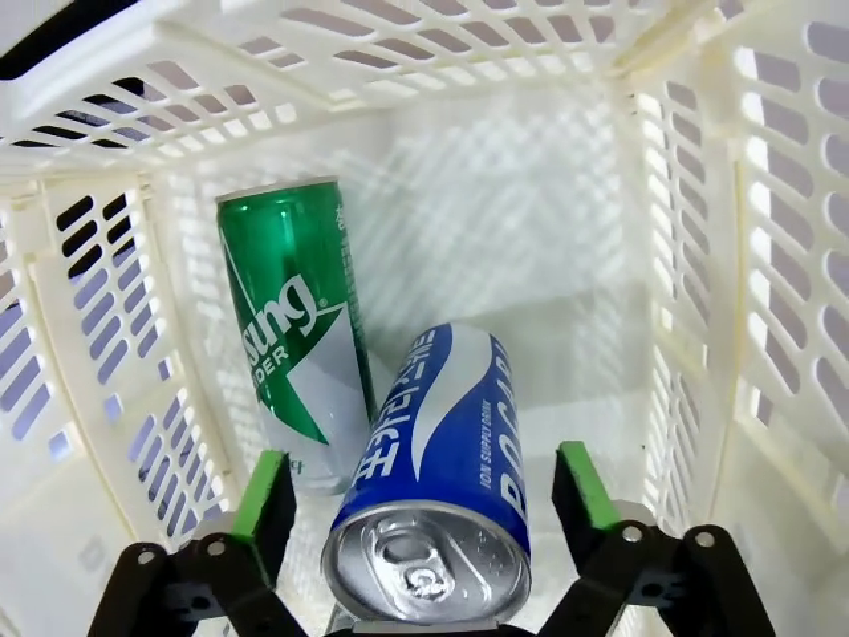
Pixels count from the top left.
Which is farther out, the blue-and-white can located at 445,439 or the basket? The blue-and-white can.
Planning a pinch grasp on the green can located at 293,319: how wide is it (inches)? 1.9 inches.
